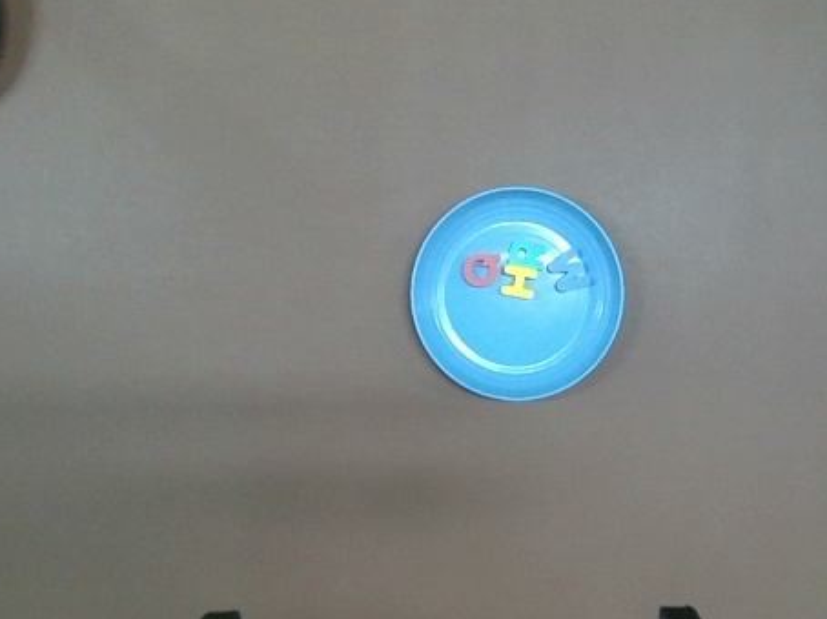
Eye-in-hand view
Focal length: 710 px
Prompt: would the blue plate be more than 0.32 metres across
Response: no

